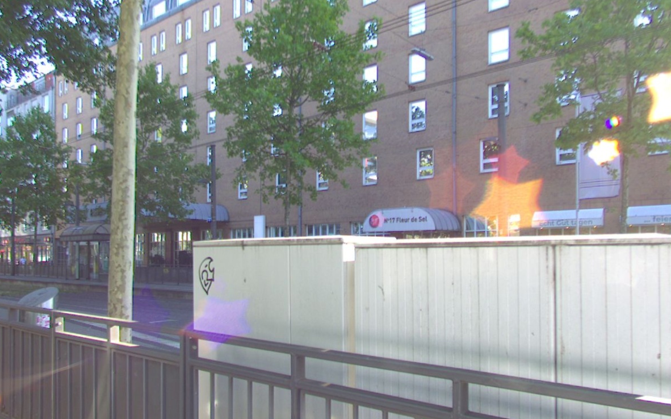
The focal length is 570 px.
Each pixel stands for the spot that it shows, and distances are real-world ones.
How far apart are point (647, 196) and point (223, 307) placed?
19.1m

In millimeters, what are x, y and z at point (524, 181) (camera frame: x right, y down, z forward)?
(9386, -1307, 29269)

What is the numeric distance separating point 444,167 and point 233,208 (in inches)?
711

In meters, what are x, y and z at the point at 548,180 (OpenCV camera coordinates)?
(10.31, -1.32, 28.54)

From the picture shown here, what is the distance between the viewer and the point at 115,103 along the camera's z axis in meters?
4.19

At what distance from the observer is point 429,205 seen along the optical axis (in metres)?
32.6

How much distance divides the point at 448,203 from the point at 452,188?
2.65 feet

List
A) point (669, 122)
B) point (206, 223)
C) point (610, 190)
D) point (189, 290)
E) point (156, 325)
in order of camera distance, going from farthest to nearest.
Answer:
point (206, 223), point (610, 190), point (669, 122), point (156, 325), point (189, 290)

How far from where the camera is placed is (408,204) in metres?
33.4

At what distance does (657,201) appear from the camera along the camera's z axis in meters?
25.6

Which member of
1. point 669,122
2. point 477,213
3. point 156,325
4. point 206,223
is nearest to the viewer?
point 156,325

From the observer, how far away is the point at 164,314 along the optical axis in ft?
52.6

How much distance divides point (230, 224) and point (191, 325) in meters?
30.8

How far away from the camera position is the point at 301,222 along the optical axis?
38673 millimetres

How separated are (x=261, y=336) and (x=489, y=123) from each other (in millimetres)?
22590

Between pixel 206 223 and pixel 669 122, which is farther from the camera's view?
pixel 206 223

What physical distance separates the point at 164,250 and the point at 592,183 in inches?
1449

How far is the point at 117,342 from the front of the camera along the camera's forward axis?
9.18 meters

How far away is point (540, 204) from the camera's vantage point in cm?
2867

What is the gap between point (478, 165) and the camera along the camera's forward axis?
3093cm

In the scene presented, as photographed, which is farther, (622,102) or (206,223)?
(206,223)

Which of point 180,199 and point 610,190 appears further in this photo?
point 180,199

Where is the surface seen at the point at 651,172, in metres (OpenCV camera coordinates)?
(13.64, -1.50, 25.82)
